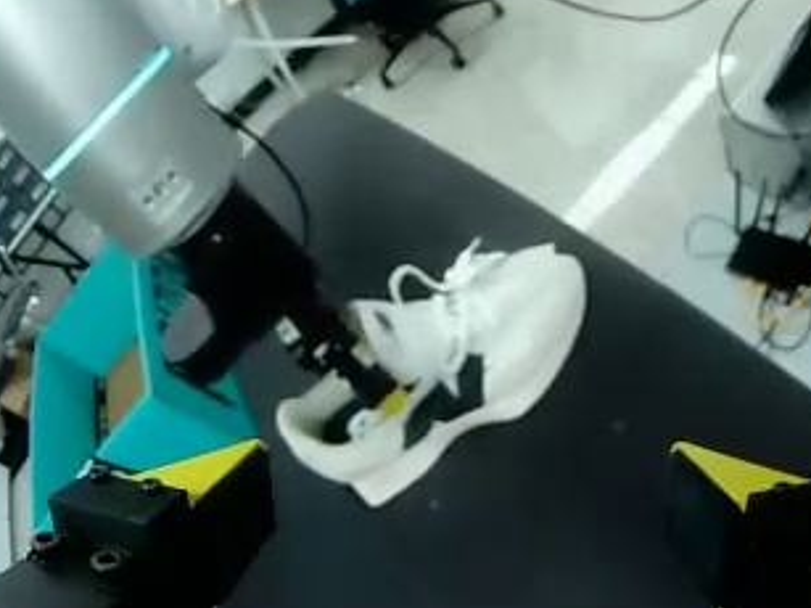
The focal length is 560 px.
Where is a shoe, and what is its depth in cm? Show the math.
Location: (479, 350)
Opposite edges: (291, 451), (580, 266)
Apparent size = √((580 - 291)² + (451 - 266)²) = 343 px
Actual size ≈ 27.8 cm
Distance = focal length · actual size / apparent size = 560 · 27.8 / 343 = 45.4 cm
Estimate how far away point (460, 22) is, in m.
2.642
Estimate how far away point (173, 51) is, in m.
0.263
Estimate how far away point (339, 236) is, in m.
0.719
